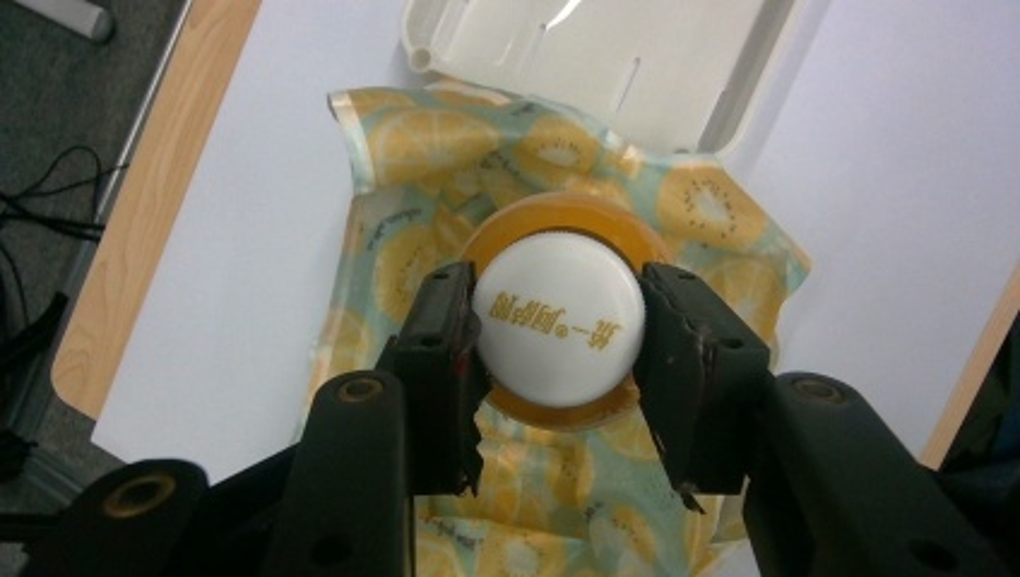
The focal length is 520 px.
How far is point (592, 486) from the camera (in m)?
0.27
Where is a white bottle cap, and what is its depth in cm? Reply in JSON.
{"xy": [556, 306], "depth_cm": 9.3}
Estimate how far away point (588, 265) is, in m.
0.09
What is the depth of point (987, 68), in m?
0.28
